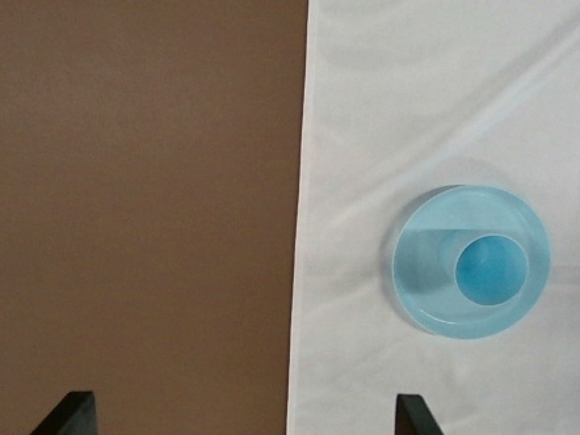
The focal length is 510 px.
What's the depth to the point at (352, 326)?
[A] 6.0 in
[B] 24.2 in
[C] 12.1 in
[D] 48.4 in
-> B
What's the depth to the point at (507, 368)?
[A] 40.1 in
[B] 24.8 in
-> B
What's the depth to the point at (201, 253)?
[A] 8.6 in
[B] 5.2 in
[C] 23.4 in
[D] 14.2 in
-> C
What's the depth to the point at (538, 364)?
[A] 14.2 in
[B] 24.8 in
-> B
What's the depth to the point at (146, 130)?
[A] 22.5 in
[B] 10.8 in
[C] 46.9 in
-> A
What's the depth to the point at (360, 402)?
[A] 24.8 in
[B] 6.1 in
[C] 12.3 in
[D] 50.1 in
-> A
